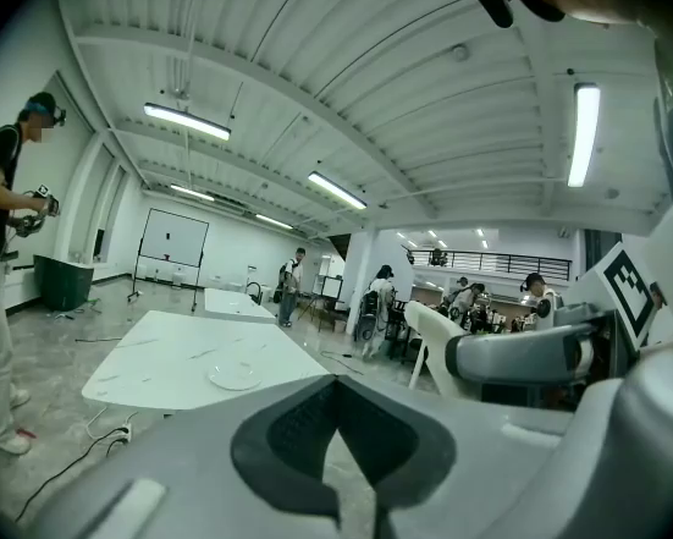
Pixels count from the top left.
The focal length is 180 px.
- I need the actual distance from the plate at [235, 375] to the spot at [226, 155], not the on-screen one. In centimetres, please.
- ~361 cm
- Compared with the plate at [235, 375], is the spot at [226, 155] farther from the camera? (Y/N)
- Y
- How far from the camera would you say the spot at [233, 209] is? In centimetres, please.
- ~467 cm
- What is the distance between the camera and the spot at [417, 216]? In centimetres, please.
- ~345 cm
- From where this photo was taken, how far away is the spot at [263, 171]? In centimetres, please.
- ~310 cm
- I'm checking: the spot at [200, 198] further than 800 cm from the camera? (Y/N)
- N
